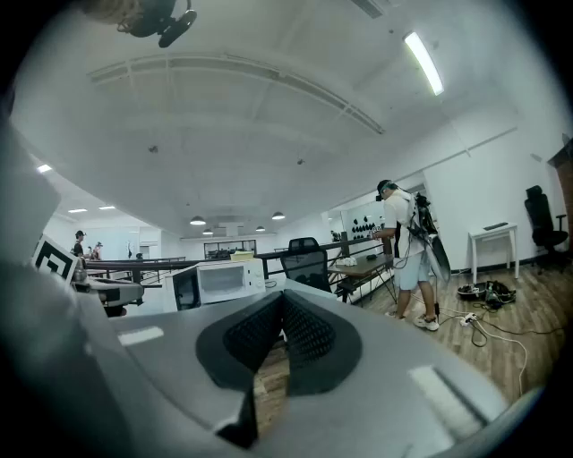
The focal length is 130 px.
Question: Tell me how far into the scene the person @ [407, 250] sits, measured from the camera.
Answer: 3.5 ft.

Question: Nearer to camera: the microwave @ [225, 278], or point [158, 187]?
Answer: The microwave @ [225, 278].

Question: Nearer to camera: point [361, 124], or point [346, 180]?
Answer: Point [361, 124].

